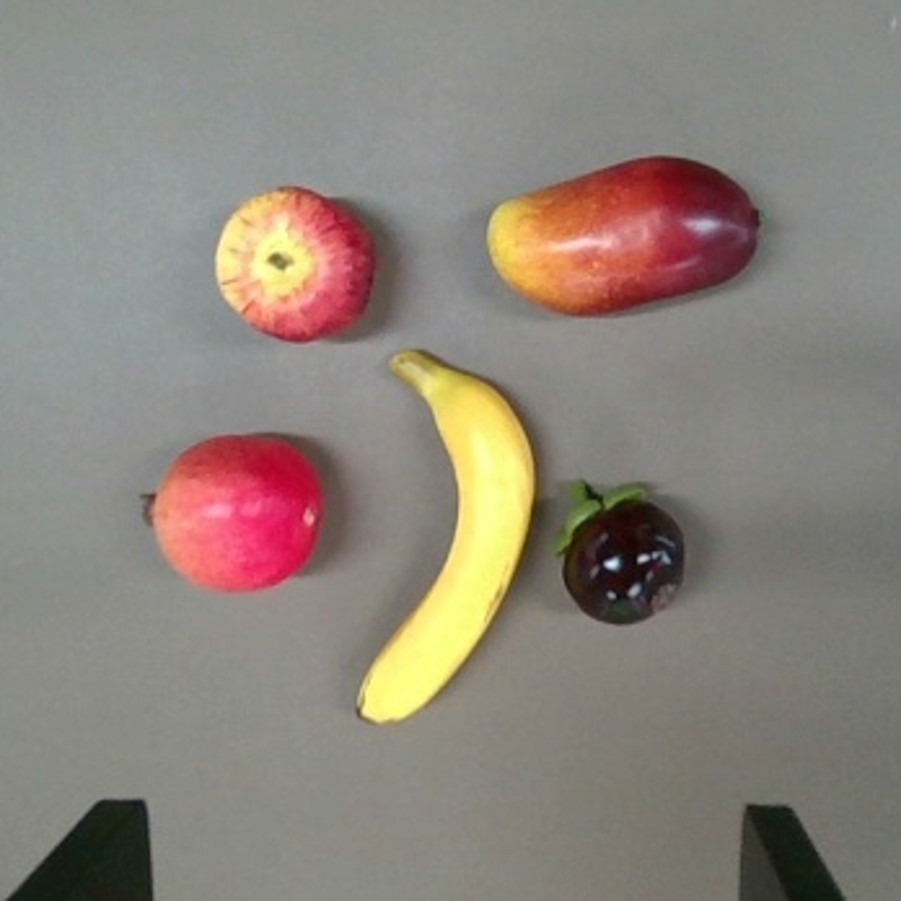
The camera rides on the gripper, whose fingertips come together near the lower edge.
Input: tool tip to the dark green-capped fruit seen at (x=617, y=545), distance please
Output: ~31 centimetres.
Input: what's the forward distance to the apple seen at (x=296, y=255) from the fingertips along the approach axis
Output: ~29 centimetres.
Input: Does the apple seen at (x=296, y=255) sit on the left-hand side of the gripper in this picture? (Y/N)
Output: Y.
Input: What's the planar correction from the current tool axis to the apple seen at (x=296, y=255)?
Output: Left: 8 centimetres, then up: 14 centimetres.
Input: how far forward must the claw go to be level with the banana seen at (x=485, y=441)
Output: ~32 centimetres.
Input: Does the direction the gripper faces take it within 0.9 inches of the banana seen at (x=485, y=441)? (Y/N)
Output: N.
